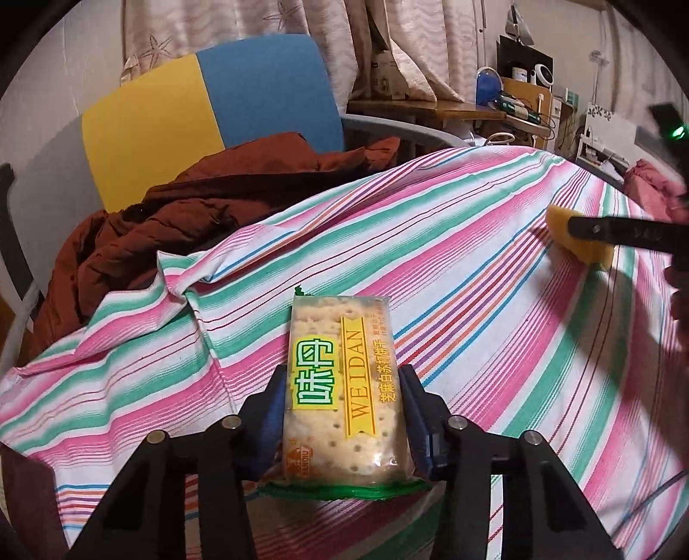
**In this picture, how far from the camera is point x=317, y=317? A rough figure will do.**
About 0.13m.

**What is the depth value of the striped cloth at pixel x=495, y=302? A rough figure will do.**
About 0.15m.

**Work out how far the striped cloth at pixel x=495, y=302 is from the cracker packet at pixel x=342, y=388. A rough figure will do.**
About 0.12m.

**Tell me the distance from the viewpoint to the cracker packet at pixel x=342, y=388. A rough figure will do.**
About 0.10m.

